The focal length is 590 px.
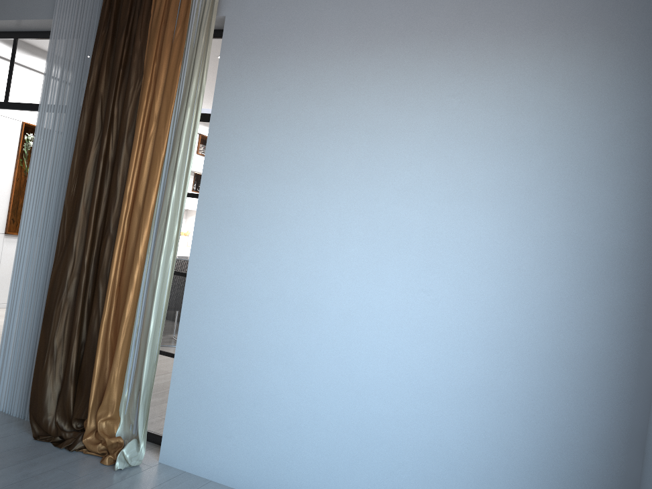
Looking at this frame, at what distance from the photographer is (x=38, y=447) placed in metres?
3.51

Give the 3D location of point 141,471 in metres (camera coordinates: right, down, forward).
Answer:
(-1.05, 1.29, 3.40)

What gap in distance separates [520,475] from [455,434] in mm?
332

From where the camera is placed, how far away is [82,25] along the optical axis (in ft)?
12.9

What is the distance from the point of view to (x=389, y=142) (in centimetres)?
312

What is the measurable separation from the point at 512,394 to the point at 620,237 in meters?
0.87

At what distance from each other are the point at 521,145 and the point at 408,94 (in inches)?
24.9

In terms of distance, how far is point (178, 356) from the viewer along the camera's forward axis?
3546mm

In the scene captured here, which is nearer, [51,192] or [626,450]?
[626,450]

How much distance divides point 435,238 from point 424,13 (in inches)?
46.5

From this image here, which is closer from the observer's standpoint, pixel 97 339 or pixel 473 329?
pixel 473 329

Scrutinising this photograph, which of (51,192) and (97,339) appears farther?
(51,192)

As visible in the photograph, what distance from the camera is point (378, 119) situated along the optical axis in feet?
10.3

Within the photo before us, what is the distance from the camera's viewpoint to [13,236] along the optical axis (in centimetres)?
758

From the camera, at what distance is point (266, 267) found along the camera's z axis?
3354mm

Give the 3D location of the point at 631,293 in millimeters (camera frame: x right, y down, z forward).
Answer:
(1353, 216, 2655)

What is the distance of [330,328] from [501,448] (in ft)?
3.33

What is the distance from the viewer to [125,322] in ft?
11.5

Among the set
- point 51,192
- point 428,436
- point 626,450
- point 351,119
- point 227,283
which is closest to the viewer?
point 626,450

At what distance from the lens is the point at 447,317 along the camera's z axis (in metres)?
2.96

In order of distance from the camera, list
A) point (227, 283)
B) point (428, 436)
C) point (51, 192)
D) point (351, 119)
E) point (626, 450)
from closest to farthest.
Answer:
point (626, 450), point (428, 436), point (351, 119), point (227, 283), point (51, 192)

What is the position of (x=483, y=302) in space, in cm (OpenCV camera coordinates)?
(76, 28, 290)

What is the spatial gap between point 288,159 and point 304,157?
0.10 m
